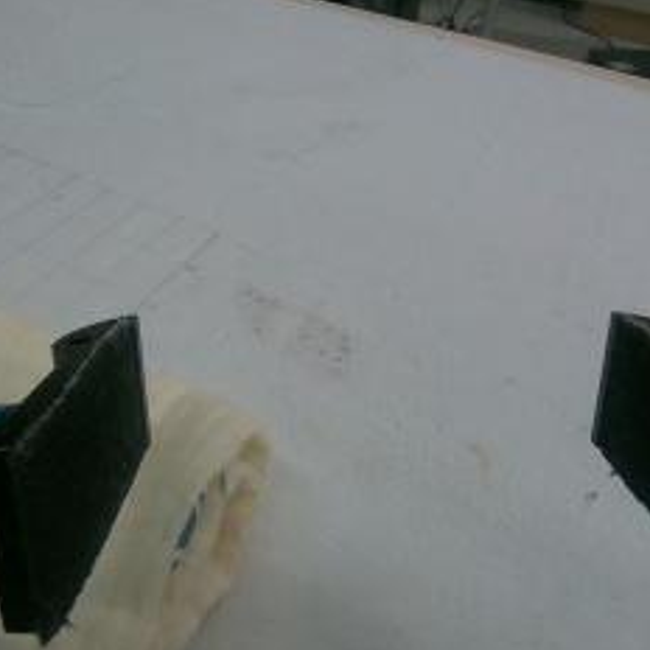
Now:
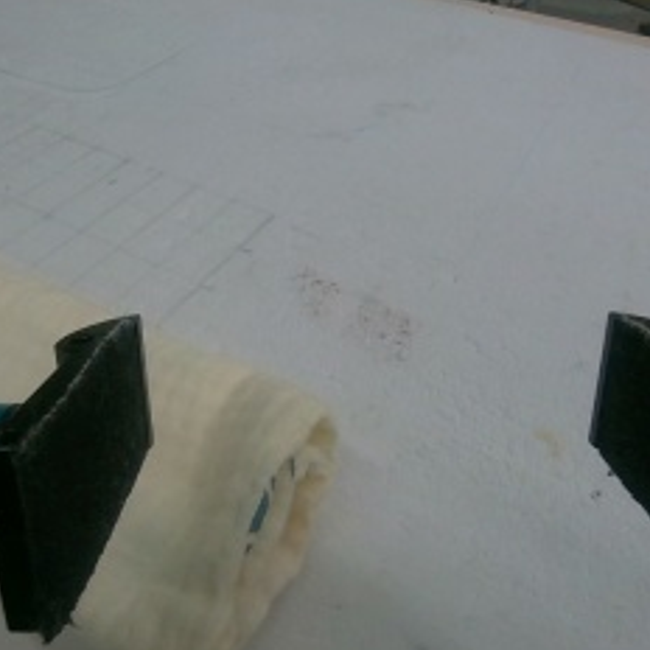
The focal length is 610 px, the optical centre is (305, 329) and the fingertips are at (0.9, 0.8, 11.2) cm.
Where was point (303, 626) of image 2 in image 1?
[233, 640]
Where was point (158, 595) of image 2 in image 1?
[84, 613]
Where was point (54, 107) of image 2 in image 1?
[1, 122]
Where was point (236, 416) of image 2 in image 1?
[170, 433]
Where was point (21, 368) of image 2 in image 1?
out of view
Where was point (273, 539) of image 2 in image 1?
[202, 554]
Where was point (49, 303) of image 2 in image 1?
out of view
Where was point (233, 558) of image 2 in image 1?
[160, 575]
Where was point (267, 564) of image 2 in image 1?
[196, 580]
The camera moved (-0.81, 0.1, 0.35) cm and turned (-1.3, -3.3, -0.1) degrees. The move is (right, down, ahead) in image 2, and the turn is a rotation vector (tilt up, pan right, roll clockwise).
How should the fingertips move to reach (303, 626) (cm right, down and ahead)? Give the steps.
Match in image 1: (233, 640)
Lens distortion: small
Without the rotation = (233, 640) rotated by (1.3, 3.3, 0.1) degrees = (269, 621)
Disparity in x = 269 - 303 = -34 px
Pixels from centre = 269 - 305 = -36 px
Depth = (focal length * move right - pixels from centre * move ahead) / disparity = (610 * (-0.81) - (-36) * 0.35) / (-34) = (-494.1 - (-12.6)) / (-34) = -481.5 / (-34) = 14.2 cm
Right of the camera = (x - centre x) * depth / focal length = (303 - 305) * 14.2 / 610 = 0.0 cm
Down from the camera = (y - centre y) * depth / focal length = (626 - 329) * 14.2 / 610 = 6.9 cm
Offset = (right, down, depth) - fingertips = (0.0, 6.9, 14.2) - (0.9, 0.8, 11.2) = (-0.9, 6.1, 3.0) cm
If I closed now, would that point be between the fingertips? no
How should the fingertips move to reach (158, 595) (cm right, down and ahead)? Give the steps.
Match in image 1: (84, 613)
Lens distortion: small
Without the rotation = (84, 613) rotated by (1.3, 3.3, 0.1) degrees = (125, 591)
Disparity in x = 125 - 158 = -33 px
Pixels from centre = 125 - 305 = -180 px
Depth = (focal length * move right - pixels from centre * move ahead) / disparity = (610 * (-0.81) - (-180) * 0.35) / (-33) = (-494.1 - (-63)) / (-33) = -431.1 / (-33) = 13.1 cm
Right of the camera = (x - centre x) * depth / focal length = (158 - 305) * 13.1 / 610 = -3.2 cm
Down from the camera = (y - centre y) * depth / focal length = (595 - 329) * 13.1 / 610 = 5.7 cm
Offset = (right, down, depth) - fingertips = (-3.2, 5.7, 13.1) - (0.9, 0.8, 11.2) = (-4.1, 4.9, 1.9) cm
If I closed now, would that point be between the fingertips? no
